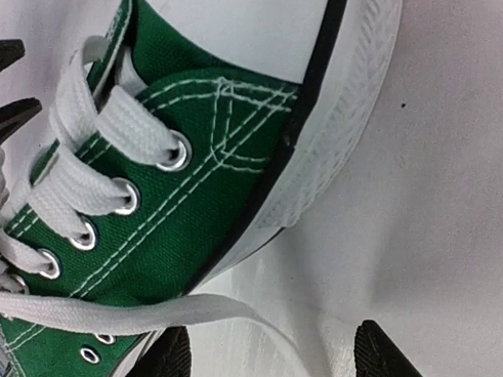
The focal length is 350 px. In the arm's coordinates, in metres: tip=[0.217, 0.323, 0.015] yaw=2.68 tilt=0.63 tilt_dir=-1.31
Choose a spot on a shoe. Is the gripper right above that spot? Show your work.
Shoe: at (220, 108)
Spot straight below the gripper: (304, 311)
Gap right in the picture ≈ -0.001 m
Gap up in the picture ≈ 0.062 m
Picture right, in the arm's axes = (cos(yaw), sin(yaw)) = (cos(2.68), sin(2.68)) = (-0.895, 0.445)
Picture up, in the arm's axes = (-sin(yaw), cos(yaw)) = (-0.445, -0.895)
Move = gap right × picture right + gap up × picture up = -0.001 × (-0.895, 0.445) + 0.062 × (-0.445, -0.895) = (-0.027, -0.056) m
New position = tip + move = (0.217, 0.323) + (-0.027, -0.056) = (0.190, 0.267) m
Length of the move = √((-0.027)² + (-0.056)²) = 0.062 m
Lined up (within 0.02 m)? 0.062 ≥ 0.02, so no
